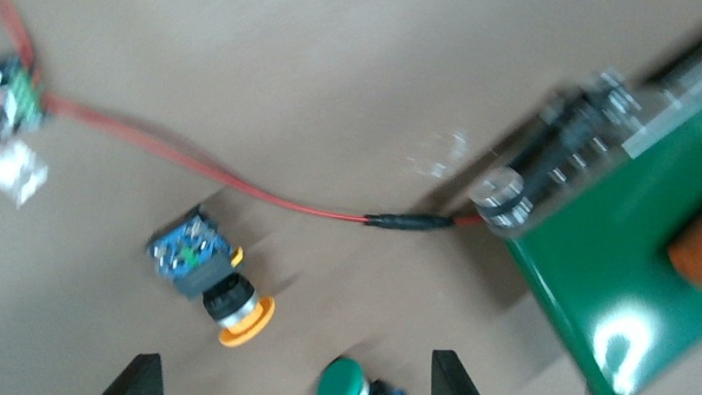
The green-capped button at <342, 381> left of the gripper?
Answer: no
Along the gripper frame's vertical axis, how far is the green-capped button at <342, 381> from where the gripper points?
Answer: 7.6 cm down.
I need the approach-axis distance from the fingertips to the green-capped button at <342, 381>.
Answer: 12.9 cm forward.
